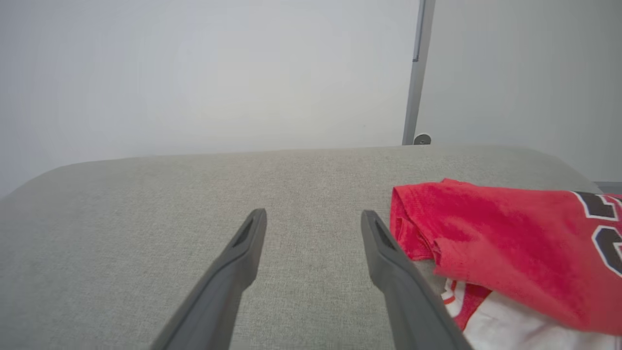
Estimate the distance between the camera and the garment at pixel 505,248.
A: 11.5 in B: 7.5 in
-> B: 7.5 in
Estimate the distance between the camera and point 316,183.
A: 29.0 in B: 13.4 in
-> B: 13.4 in
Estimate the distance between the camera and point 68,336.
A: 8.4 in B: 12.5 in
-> A: 8.4 in
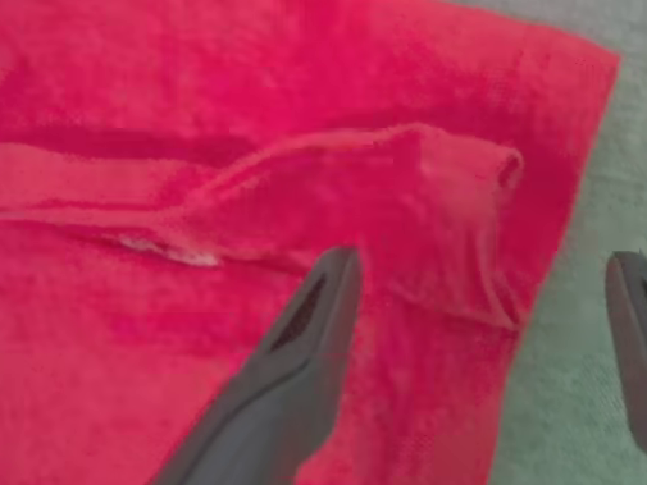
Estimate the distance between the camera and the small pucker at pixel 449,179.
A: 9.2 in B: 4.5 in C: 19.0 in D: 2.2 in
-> B: 4.5 in
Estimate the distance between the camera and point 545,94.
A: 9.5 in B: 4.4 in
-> B: 4.4 in
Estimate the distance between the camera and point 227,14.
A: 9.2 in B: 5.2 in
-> B: 5.2 in
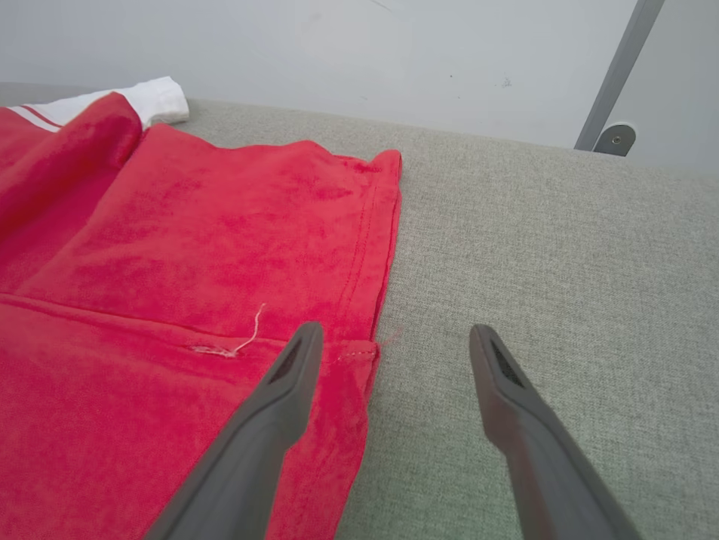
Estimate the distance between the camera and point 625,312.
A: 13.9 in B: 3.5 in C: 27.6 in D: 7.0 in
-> D: 7.0 in
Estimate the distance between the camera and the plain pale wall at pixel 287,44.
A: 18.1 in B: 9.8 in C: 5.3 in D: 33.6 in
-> A: 18.1 in
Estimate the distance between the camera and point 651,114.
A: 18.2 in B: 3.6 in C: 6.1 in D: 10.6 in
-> A: 18.2 in
